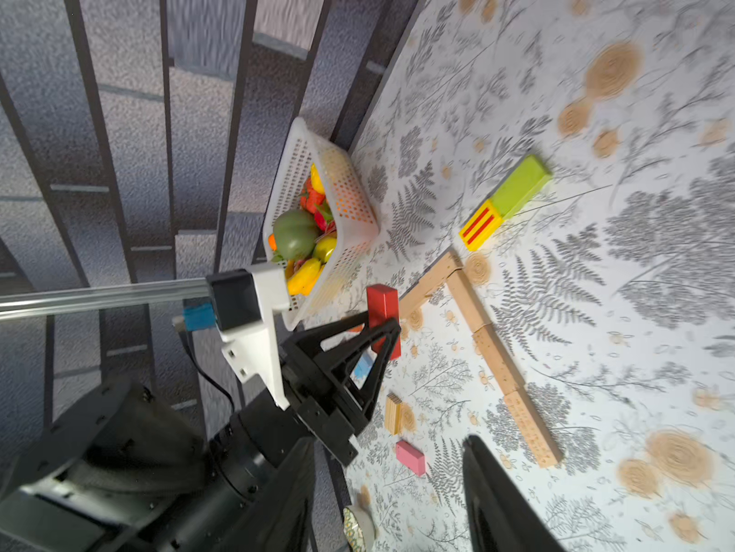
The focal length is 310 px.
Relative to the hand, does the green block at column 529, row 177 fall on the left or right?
right

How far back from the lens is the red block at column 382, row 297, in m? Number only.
0.269

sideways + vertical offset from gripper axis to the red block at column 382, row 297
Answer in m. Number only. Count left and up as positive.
[0.004, -0.047]

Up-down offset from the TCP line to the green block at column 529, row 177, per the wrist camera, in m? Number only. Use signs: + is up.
0.034

